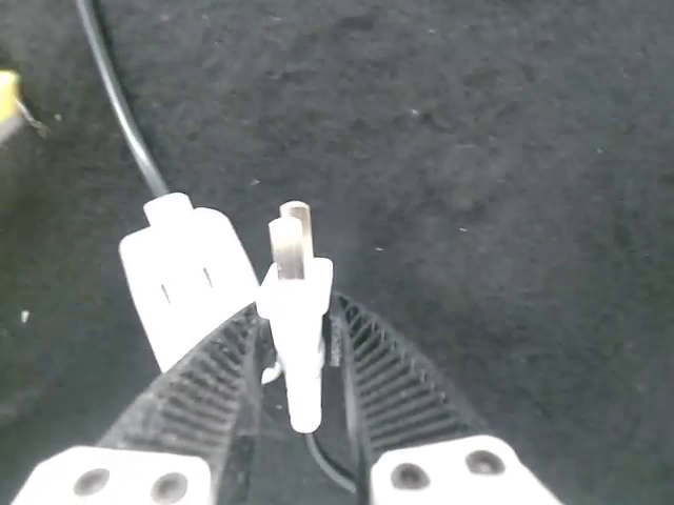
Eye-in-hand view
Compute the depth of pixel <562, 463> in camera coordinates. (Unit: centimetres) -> 15.0
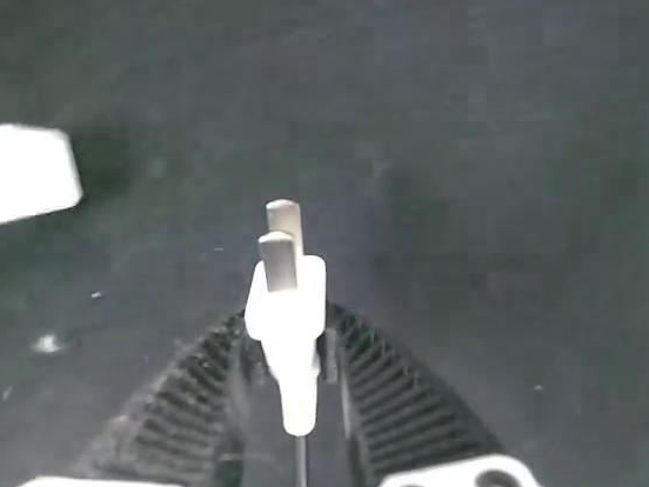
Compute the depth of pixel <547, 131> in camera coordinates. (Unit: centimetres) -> 16.8
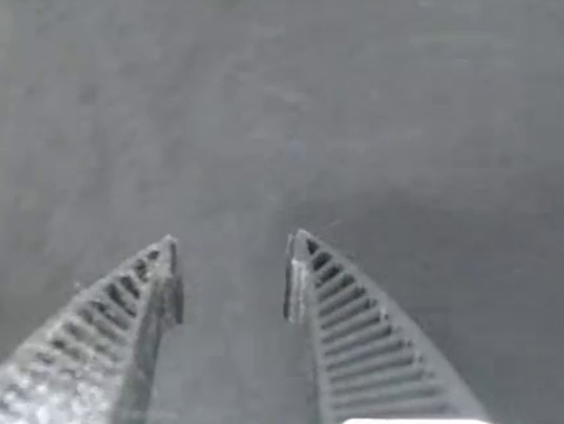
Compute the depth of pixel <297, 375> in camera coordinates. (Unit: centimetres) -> 15.5
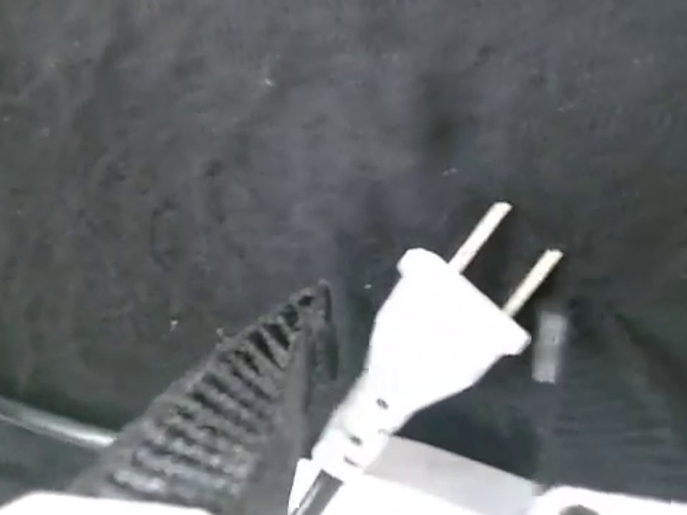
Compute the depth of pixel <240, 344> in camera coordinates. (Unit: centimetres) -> 10.9
